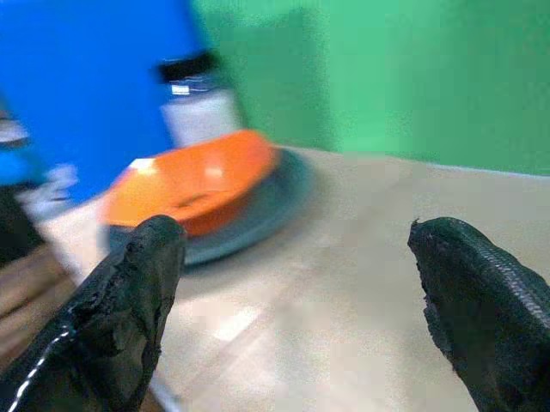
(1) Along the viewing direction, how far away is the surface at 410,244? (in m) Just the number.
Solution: 0.099
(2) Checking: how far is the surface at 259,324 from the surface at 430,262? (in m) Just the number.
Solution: 0.174
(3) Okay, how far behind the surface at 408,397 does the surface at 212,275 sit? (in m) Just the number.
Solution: 0.120
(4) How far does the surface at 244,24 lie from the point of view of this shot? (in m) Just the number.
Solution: 0.460
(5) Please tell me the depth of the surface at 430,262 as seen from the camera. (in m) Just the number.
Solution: 0.087
